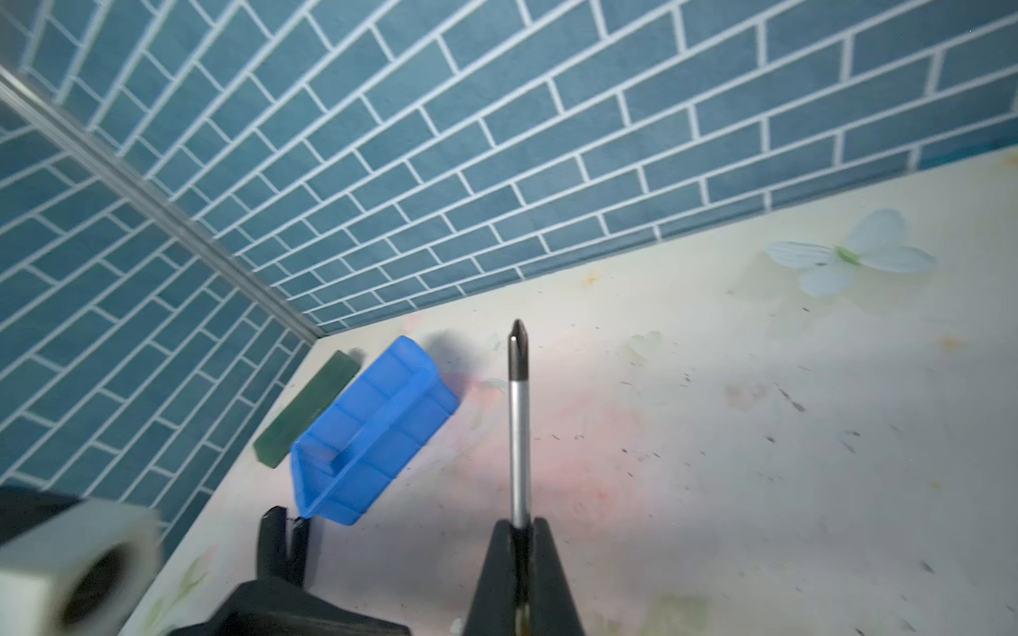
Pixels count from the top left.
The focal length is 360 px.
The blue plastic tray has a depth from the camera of 48.7 cm.
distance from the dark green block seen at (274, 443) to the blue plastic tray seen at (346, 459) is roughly 17.4 cm
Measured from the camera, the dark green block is 56.9 cm away.
